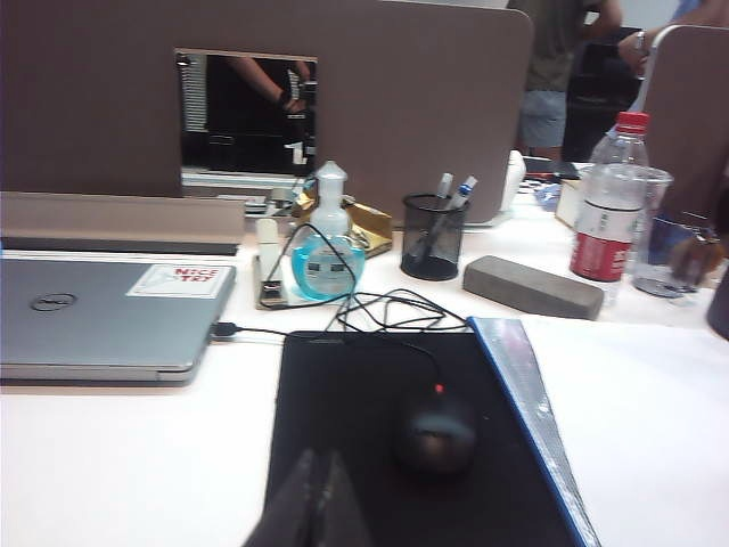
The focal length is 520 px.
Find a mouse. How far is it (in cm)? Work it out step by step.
Pixel: (434, 433)
Edges: (394, 428), (475, 428)
Apparent size = 475 - 394 = 81 px
True size ≈ 5.8 cm
Distance = focal length * true size / apparent size = 520 * 5.8 / 81 = 37.2 cm
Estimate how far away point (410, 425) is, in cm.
37.3
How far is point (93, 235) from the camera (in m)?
0.775
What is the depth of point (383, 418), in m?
0.415
